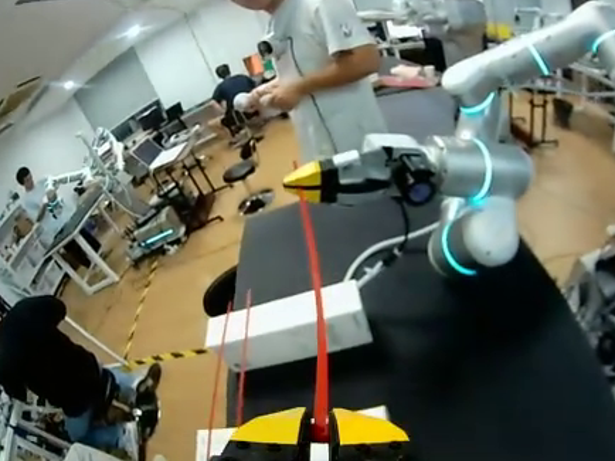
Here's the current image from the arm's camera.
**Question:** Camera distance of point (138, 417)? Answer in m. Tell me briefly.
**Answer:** About 1.28 metres.

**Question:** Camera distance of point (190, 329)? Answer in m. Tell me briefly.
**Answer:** About 1.80 metres.

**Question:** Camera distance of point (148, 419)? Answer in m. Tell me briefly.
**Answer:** About 1.31 metres.

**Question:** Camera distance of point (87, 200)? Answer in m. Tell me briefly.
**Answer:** About 2.85 metres.

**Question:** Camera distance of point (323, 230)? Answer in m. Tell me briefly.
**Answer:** About 0.79 metres.

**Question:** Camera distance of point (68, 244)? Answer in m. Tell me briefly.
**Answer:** About 2.93 metres.

